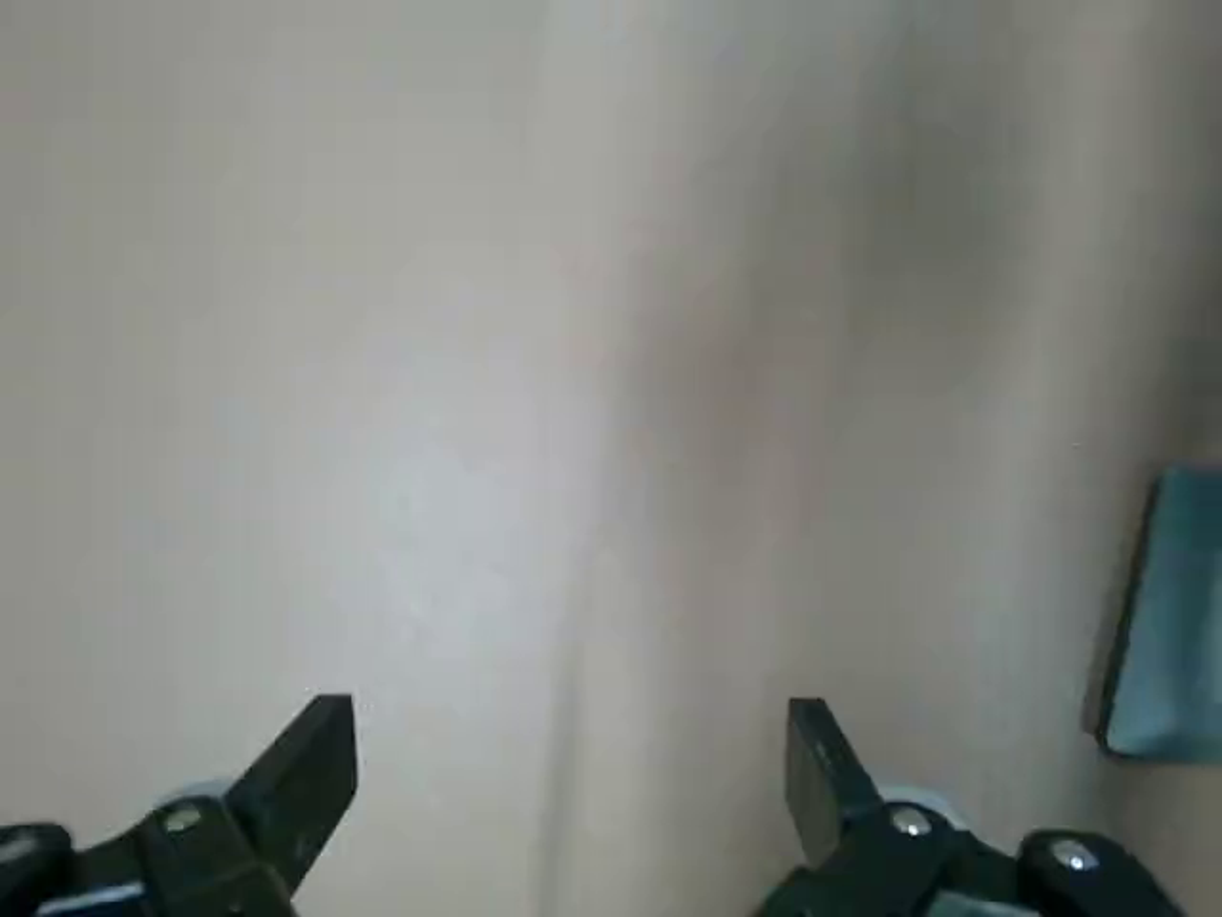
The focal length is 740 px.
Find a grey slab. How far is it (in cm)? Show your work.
Location: (1169, 610)
Endpoints: (1161, 476), (1161, 759)
Size in pixels = 759 - 476 = 283 px
Actual size ≈ 21.1 cm
Distance = focal length * actual size / size in pixels = 740 * 21.1 / 283 = 55.2 cm
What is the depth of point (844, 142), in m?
0.483
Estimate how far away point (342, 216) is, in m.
0.483
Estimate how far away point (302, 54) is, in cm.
46.9
